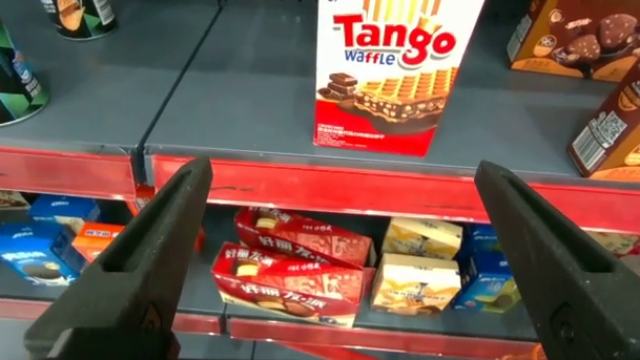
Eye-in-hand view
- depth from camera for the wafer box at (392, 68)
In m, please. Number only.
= 0.243
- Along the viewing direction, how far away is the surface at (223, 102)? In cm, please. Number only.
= 34.8
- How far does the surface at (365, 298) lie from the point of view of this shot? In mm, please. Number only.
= 653
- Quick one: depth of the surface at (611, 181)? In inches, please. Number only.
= 11.4
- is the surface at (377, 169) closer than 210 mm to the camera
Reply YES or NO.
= NO.
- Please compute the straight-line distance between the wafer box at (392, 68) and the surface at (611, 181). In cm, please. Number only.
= 21.8
